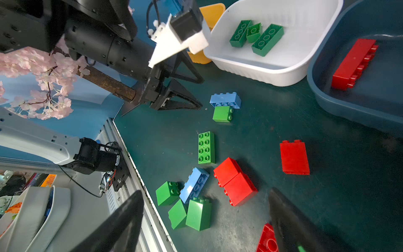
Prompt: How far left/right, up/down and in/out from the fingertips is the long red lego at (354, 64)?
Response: right 216 mm, up 58 mm, forward 143 mm

